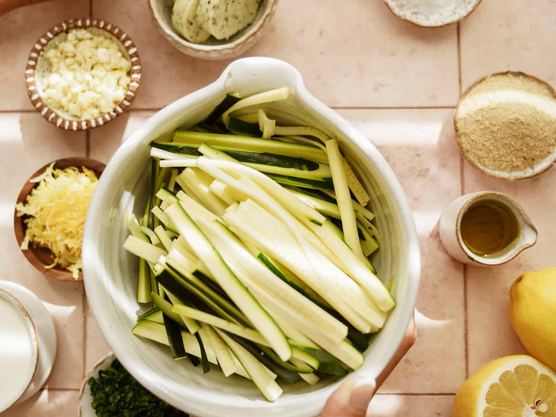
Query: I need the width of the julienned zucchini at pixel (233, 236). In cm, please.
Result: 13.7
